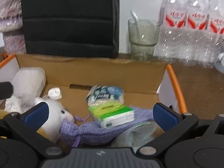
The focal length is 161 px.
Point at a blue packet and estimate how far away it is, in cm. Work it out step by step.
Position in the image: (106, 94)
Opposite edges: (86, 97), (123, 93)
Size in pixels = √((123 − 86)² + (97 − 93)²) = 37 px
Actual size ≈ 6.8 cm
Distance from the camera = focal length × actual size / size in pixels = 161 × 6.8 / 37 = 29.6 cm
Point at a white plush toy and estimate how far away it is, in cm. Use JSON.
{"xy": [56, 115], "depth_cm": 21.5}
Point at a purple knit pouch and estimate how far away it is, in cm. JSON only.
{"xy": [92, 132], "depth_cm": 17.5}
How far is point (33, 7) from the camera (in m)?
0.372
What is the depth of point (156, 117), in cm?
12.5
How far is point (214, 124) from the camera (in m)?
0.069
